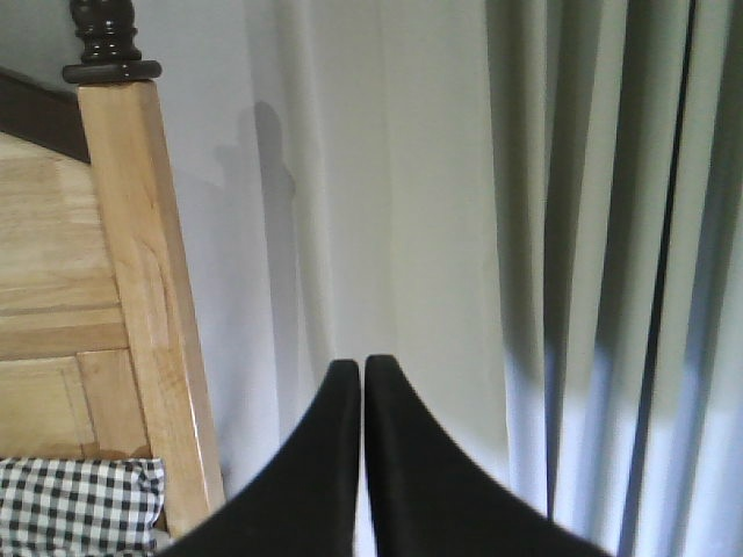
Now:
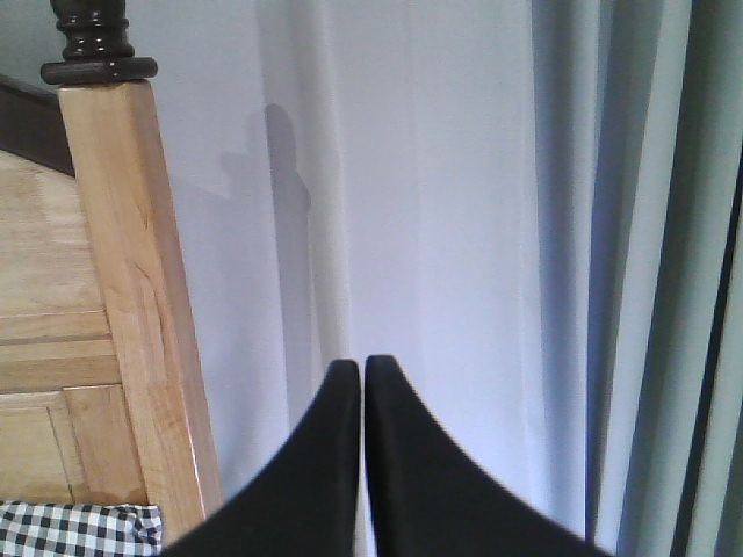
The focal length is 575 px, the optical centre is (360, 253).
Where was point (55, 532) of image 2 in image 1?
[68, 482]
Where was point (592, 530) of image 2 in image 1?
[552, 488]
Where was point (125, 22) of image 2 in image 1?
[135, 30]
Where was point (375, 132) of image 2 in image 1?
[352, 127]
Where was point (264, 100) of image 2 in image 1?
[253, 98]
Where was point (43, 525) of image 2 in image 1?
[58, 476]
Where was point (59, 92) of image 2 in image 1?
[78, 90]
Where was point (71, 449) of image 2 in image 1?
[83, 409]
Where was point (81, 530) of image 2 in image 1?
[92, 481]
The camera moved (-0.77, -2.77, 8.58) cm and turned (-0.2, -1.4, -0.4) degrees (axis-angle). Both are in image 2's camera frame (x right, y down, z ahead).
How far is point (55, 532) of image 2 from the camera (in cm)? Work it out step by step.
In image 1: (68, 482)
Lens distortion: small
Corrected for the turn = (68, 482) rotated by (0.2, 1.4, 0.4) degrees = (84, 475)
Parallax in y = 475 − 532 = -57 px
Pixels from centre = 475 − 253 = 222 px
Depth = (focal length × move down − pixels from centre × move ahead) ÷ parallax = (575 × (-2.77) − 222 × 8.58) ÷ (-57) = (-1592.75 − 1904.76) ÷ (-57) = -3497.51 ÷ (-57) = 61.4 cm
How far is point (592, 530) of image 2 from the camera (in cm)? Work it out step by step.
In image 1: (552, 488)
Lens distortion: small
Corrected for the turn = (552, 488) rotated by (0.2, 1.4, 0.4) degrees = (566, 489)
Parallax in y = 489 − 530 = -41 px
Pixels from centre = 489 − 253 = 236 px
Depth = (focal length × move down − pixels from centre × move ahead) ÷ parallax = (575 × (-2.77) − 236 × 8.58) ÷ (-41) = (-1592.75 − 2024.88) ÷ (-41) = -3617.63 ÷ (-41) = 88.2 cm
